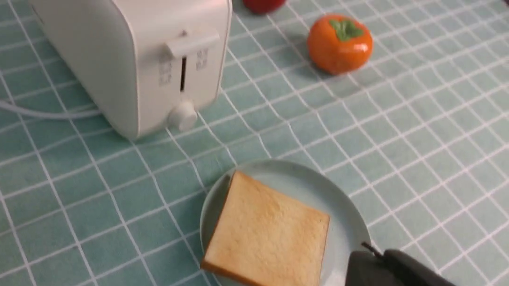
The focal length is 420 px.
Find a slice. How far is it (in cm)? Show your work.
Position in the image: (266, 249)
Endpoints: (219, 218), (321, 266)
Span in pixels = sqrt((321 - 219)^2 + (266 - 218)^2) = 113 px
Physical span: about 10.3 cm
Distance from the camera = focal length * physical span / span in pixels = 420 * 10.3 / 113 = 38.3 cm
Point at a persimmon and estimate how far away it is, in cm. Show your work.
Position in the image: (338, 40)
Endpoints: (308, 35), (370, 55)
Span in pixels = sqrt((370 - 308)^2 + (55 - 35)^2) = 65 px
Physical span: about 8.1 cm
Distance from the camera = focal length * physical span / span in pixels = 420 * 8.1 / 65 = 52.3 cm
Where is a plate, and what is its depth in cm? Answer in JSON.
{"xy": [290, 177], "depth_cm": 45.6}
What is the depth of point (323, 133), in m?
0.51
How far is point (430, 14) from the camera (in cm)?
69.6
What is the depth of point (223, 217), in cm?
38.8
